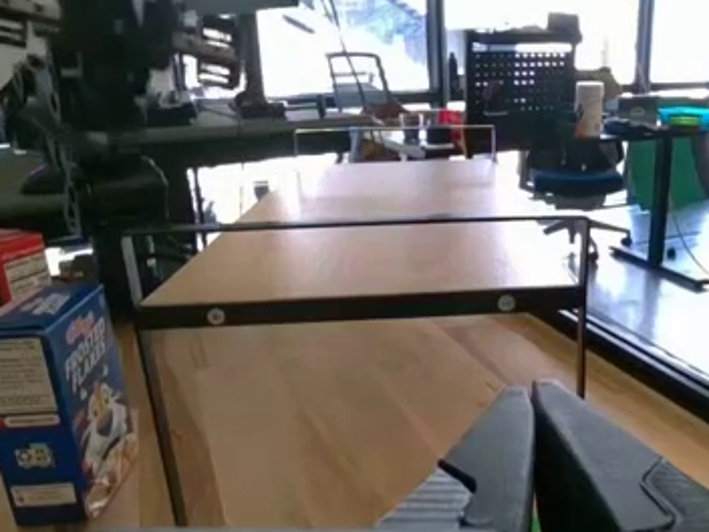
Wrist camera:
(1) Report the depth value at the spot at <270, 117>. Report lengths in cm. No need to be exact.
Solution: 124 cm
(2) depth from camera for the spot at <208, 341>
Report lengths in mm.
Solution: 641 mm
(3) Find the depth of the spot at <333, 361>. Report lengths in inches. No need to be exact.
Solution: 23 in
